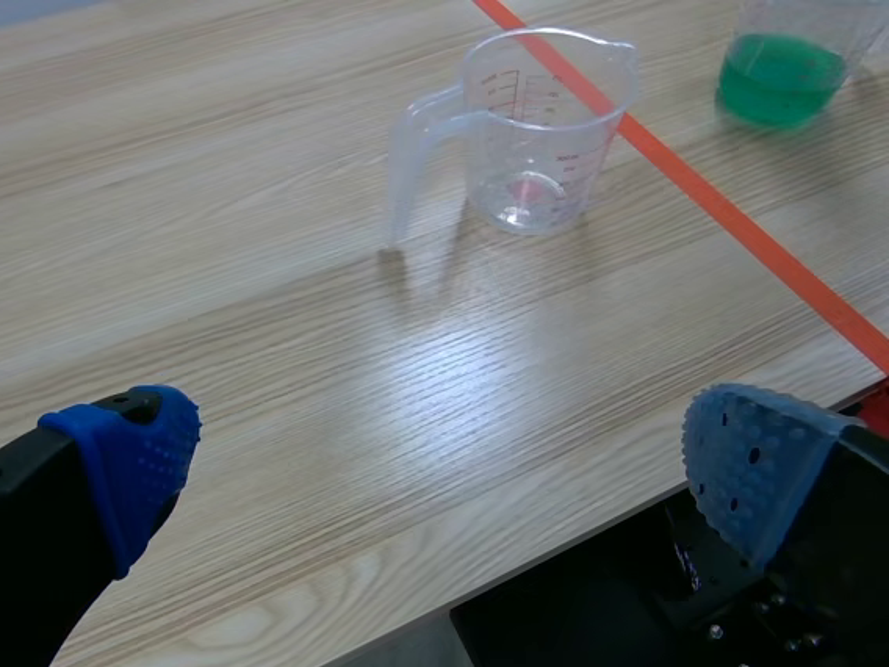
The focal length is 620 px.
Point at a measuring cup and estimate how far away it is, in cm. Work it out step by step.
Position in the image: (536, 141)
Edges: (393, 140), (615, 126)
Apparent size = √((615 − 393)² + (140 − 126)²) = 222 px
True size ≈ 11.3 cm
Distance = focal length × true size / apparent size = 620 × 11.3 / 222 = 31.6 cm
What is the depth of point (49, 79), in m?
0.483
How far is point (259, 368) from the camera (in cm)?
32.9
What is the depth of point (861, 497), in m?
0.078
